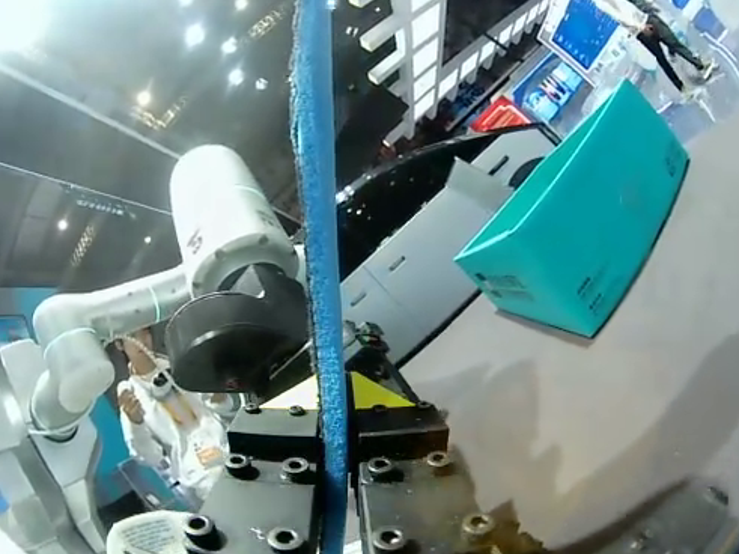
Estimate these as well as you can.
> camera to the surface at (169, 411) distance pls
104.9 centimeters
> closest to cam between the surface at (473, 89) and the surface at (279, 280)?
the surface at (279, 280)
> Camera distance of the surface at (510, 175)?
243.9 centimeters
